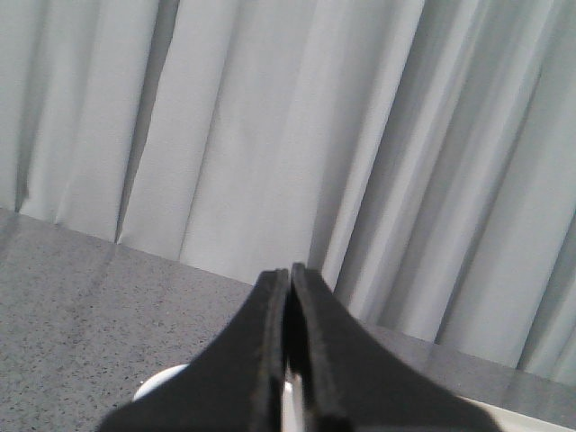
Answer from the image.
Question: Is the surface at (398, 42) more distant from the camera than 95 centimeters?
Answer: no

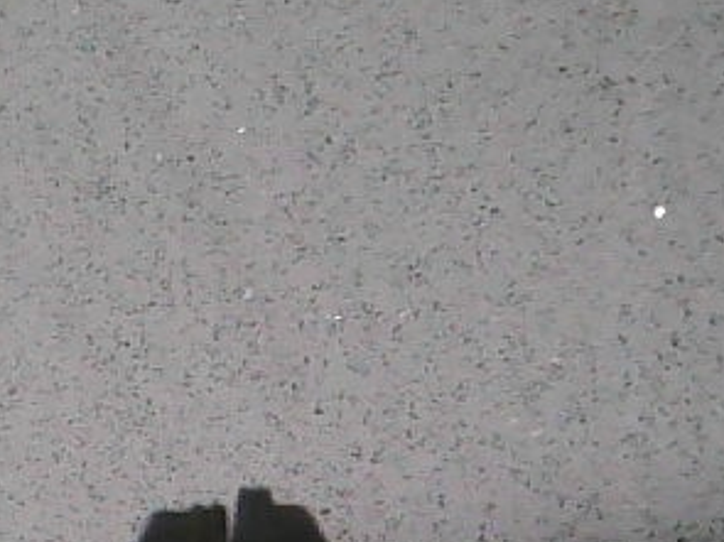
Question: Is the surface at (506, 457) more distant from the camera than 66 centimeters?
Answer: no

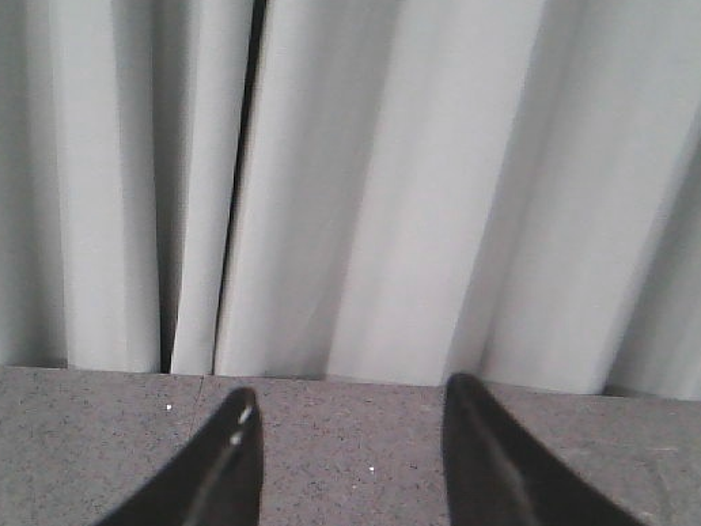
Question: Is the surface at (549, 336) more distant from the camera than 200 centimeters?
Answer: no

